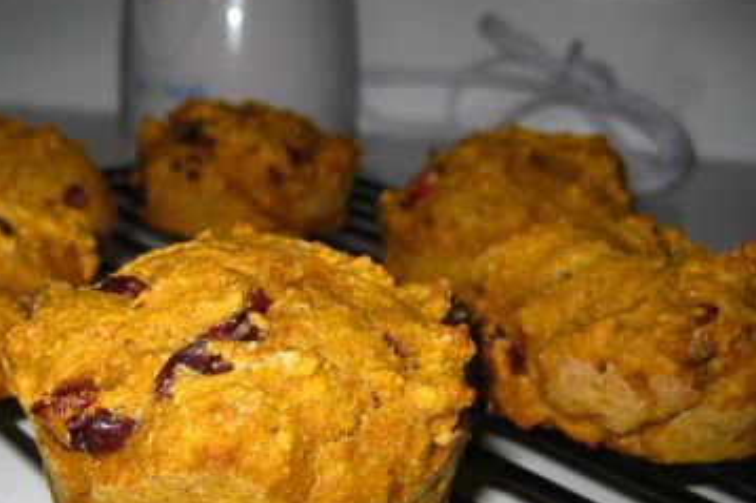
Can you tell if the red cranberry piece at pixel [192, 363] is closer to the camera than the spot at pixel [519, 148]? Answer yes or no. yes
Can you measure the spot at pixel [700, 449] to the baked muffin at pixel [245, 411]? Measure in cm. No need to be exact. Leave out the unit. 10
The spot at pixel [700, 449] closer than 12 cm to the lens? Answer yes or no. no
Report the depth value at the baked muffin at pixel [245, 411]. Measure in cm. No need to be exact. Leave out the unit. 23
Depth reading at the spot at pixel [407, 268]? Measure in cm. No need to be exact. Leave out the unit. 35
How far is the spot at pixel [519, 148] from the red cranberry piece at pixel [192, 363]? Measure in cm. No need to be exact. Leave out the unit. 15
